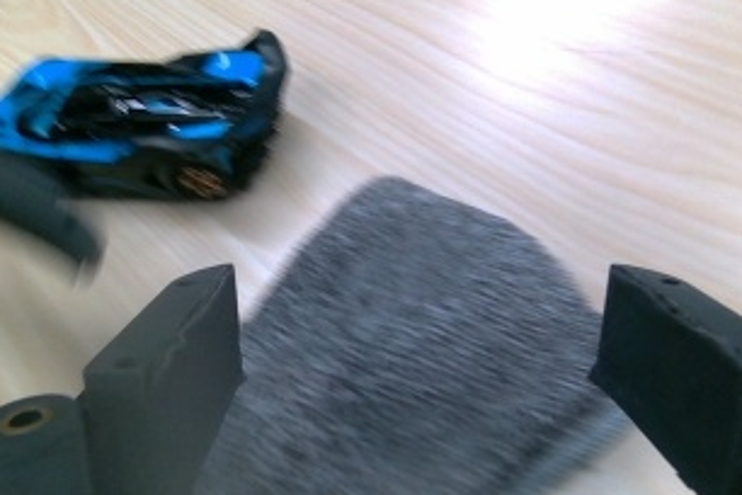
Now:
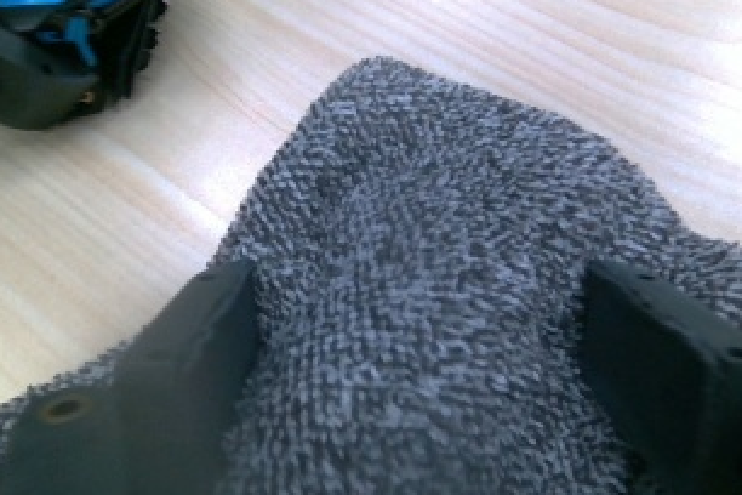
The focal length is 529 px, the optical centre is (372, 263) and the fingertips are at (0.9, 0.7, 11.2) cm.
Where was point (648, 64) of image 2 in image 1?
[604, 186]
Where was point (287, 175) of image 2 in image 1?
[317, 251]
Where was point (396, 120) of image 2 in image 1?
[392, 218]
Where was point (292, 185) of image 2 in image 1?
[319, 257]
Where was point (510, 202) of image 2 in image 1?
[454, 271]
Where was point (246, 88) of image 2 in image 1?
[308, 193]
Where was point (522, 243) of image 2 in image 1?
[458, 293]
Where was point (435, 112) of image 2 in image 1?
[418, 215]
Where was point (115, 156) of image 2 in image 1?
[217, 233]
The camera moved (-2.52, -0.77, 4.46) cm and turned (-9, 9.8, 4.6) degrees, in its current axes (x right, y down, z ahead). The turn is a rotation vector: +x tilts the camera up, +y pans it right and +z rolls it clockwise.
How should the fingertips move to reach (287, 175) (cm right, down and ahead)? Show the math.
Match in image 1: (317, 251)
Lens distortion: small
Corrected for the turn = (317, 251) rotated by (9, -9.8, -4.6) degrees = (217, 173)
Parallax in x = 217 − 287 = -70 px
Pixels from centre = 217 − 372 = -155 px
Depth = (focal length × move right − pixels from centre × move ahead) ÷ parallax = (529 × (-2.52) − (-155) × 4.46) ÷ (-70) = (-1333.08 − (-691.3)) ÷ (-70) = -641.78 ÷ (-70) = 9.2 cm
Right of the camera = (x − centre x) × depth ÷ focal length = (287 − 372) × 9.2 ÷ 529 = -1.5 cm
Down from the camera = (y − centre y) × depth ÷ focal length = (175 − 263) × 9.2 ÷ 529 = -1.5 cm
Offset = (right, down, depth) − fingertips = (-1.5, -1.5, 9.2) − (0.9, 0.7, 11.2) = (-2.4, -2.2, -2.0) cm
Between the fingers? no
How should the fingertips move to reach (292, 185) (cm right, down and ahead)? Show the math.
Match in image 1: (319, 257)
Lens distortion: small
Corrected for the turn = (319, 257) rotated by (9, -9.8, -4.6) degrees = (220, 180)
Parallax in x = 220 − 292 = -72 px
Pixels from centre = 220 − 372 = -152 px
Depth = (focal length × move right − pixels from centre × move ahead) ÷ parallax = (529 × (-2.52) − (-152) × 4.46) ÷ (-72) = (-1333.08 − (-677.92)) ÷ (-72) = -655.16 ÷ (-72) = 9.1 cm
Right of the camera = (x − centre x) × depth ÷ focal length = (292 − 372) × 9.1 ÷ 529 = -1.4 cm
Down from the camera = (y − centre y) × depth ÷ focal length = (185 − 263) × 9.1 ÷ 529 = -1.3 cm
Offset = (right, down, depth) − fingertips = (-1.4, -1.3, 9.1) − (0.9, 0.7, 11.2) = (-2.3, -2.0, -2.1) cm
Between the fingers? no
